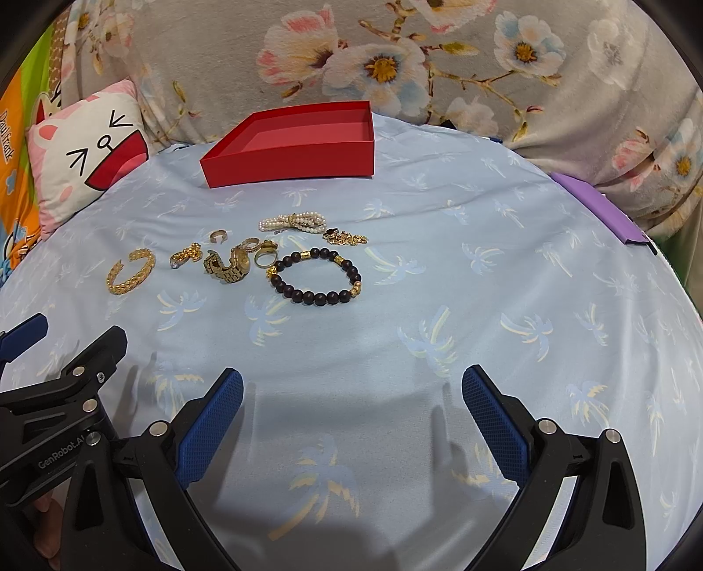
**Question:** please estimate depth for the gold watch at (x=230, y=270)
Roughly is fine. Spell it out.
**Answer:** Seven inches

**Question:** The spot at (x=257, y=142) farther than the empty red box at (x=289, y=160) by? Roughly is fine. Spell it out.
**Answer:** Five inches

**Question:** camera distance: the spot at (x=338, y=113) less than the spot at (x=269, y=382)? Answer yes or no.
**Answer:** No

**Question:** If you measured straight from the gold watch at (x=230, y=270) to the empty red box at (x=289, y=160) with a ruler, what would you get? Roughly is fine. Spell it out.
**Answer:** Eight inches

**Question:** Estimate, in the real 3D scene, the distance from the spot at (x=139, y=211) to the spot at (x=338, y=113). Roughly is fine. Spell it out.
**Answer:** Sixteen inches

